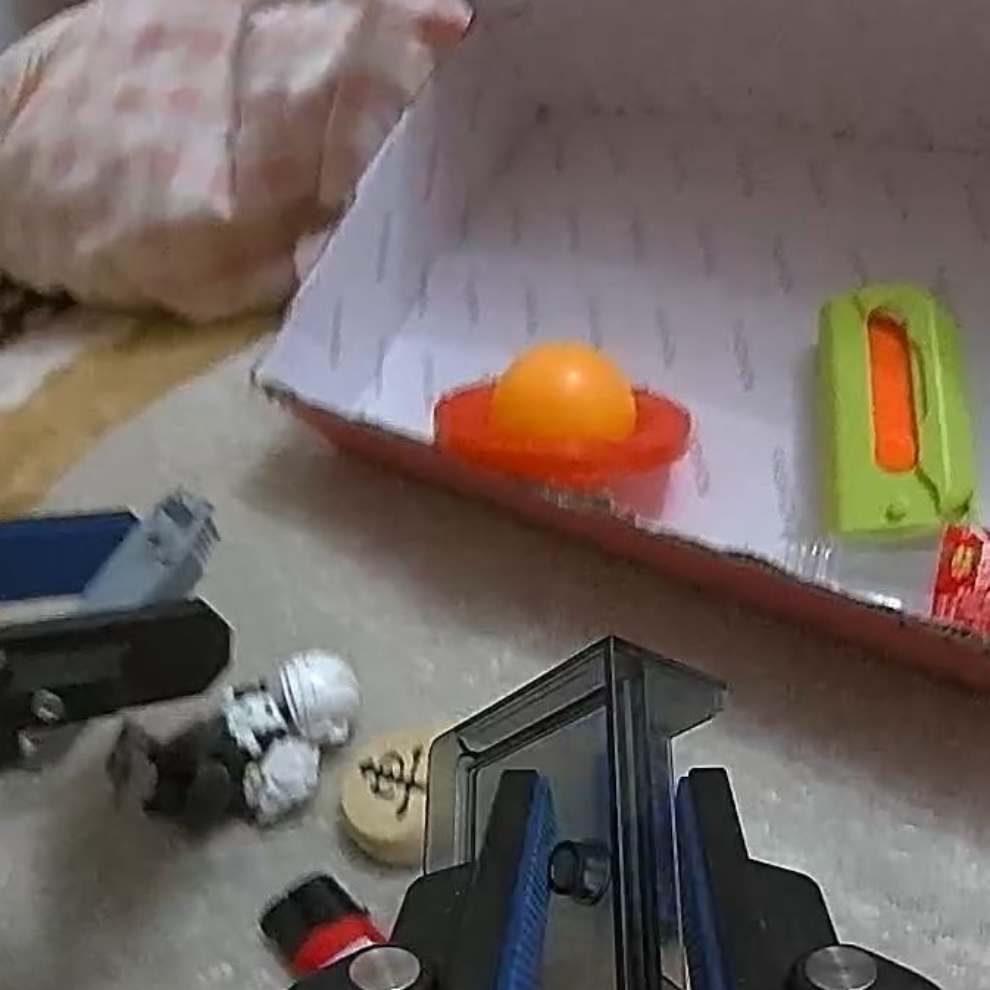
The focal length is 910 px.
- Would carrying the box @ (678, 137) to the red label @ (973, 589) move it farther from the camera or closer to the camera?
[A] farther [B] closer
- [B] closer
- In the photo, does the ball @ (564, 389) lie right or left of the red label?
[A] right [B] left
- [B] left
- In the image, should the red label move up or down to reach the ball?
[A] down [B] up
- [B] up
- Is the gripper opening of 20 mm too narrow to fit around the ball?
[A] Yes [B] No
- [A] Yes
